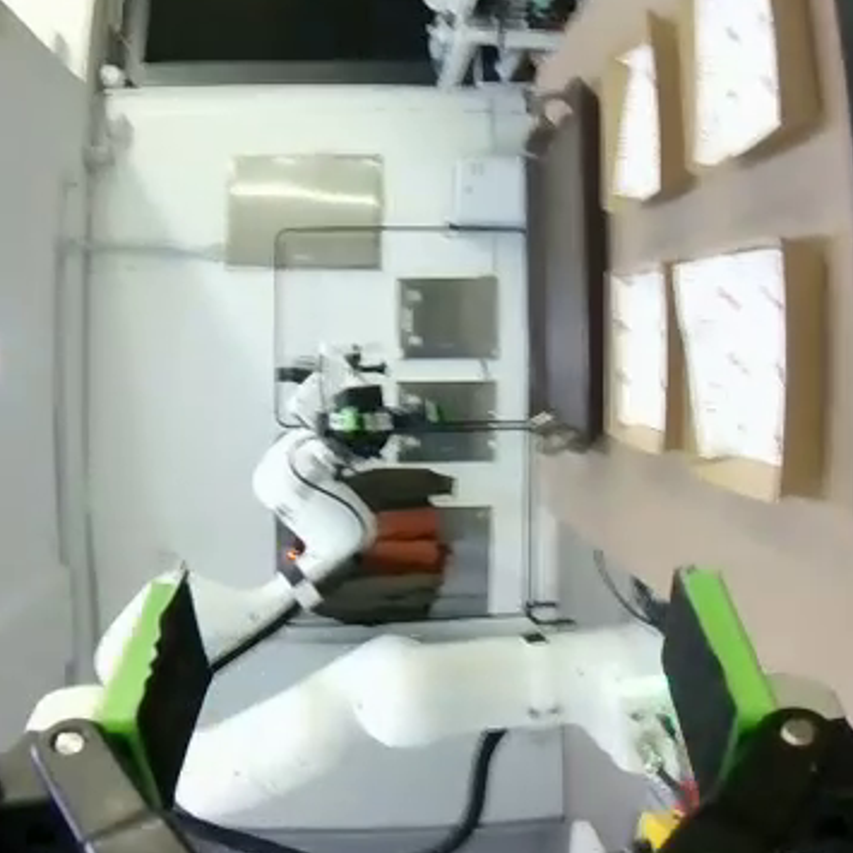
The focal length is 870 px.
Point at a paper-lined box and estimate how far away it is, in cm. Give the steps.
Location: (750, 306)
Edge pixels: (748, 248), (748, 493)
Size in pixels = 493 - 248 = 245 px
Physical size: about 14.6 cm
Depth = focal length * physical size / size in pixels = 870 * 14.6 / 245 = 51.8 cm
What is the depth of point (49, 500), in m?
3.735
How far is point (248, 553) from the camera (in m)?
4.359
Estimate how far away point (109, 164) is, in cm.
445.0
